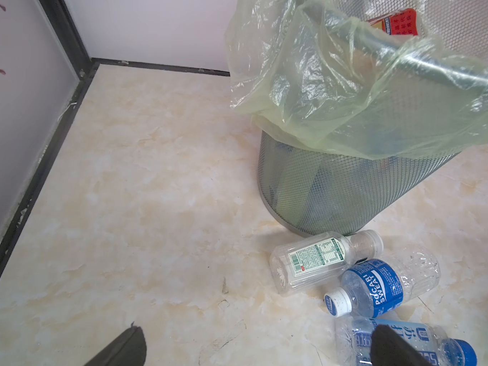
Which side of the blue-capped bottle @ column 451, row 355, right or left in the camera view, faces away from the white-labelled bottle @ column 305, row 261?
[A] left [B] right
Answer: [B] right
From the camera's view, which side of the white-labelled bottle @ column 305, row 261 should I push, left or right, to slide it toward the blue-capped bottle @ column 451, row 355?
[A] left [B] right
Answer: [A] left
